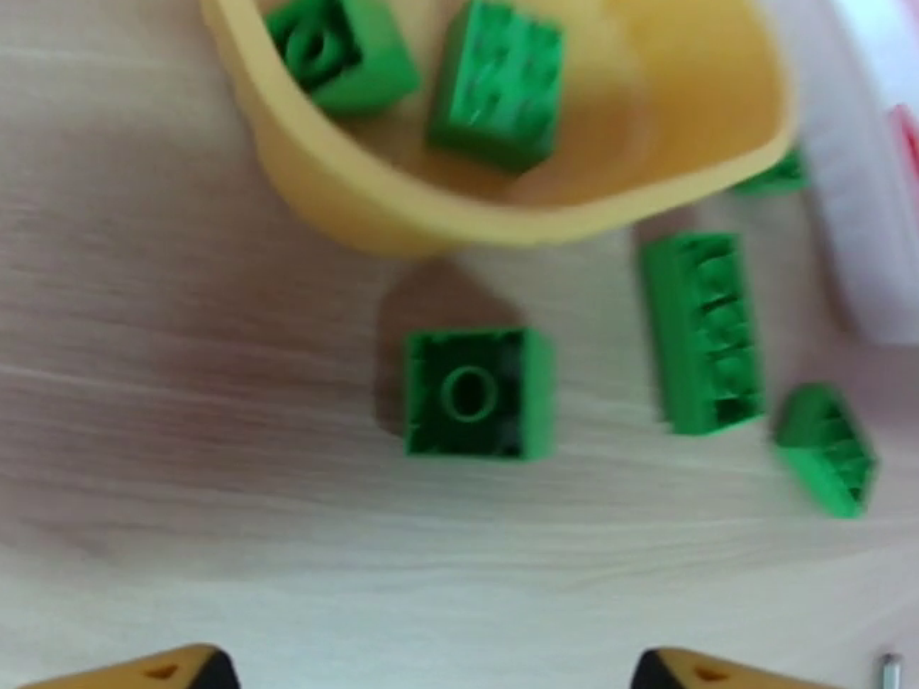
Sweeping the three-stud green brick at pixel (702, 325) away from the small square green brick at pixel (336, 34) means moving it which way in the image, left or right? Return JSON.
Answer:
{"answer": "right"}
To push the three-stud green brick at pixel (702, 325) aside, should the gripper travel along the right or left part of the frame? Return JSON.
Answer:
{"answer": "right"}
If y grows downward from the top of the photo, does the three-stud green brick at pixel (702, 325) have a bigger y than the small square green brick at pixel (336, 34)? Return JSON.
Answer:
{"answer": "yes"}
After rotating the image 180 degrees, would the small square green brick at pixel (336, 34) be shown lower than the three-stud green brick at pixel (702, 325)? Return JSON.
Answer:
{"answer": "yes"}
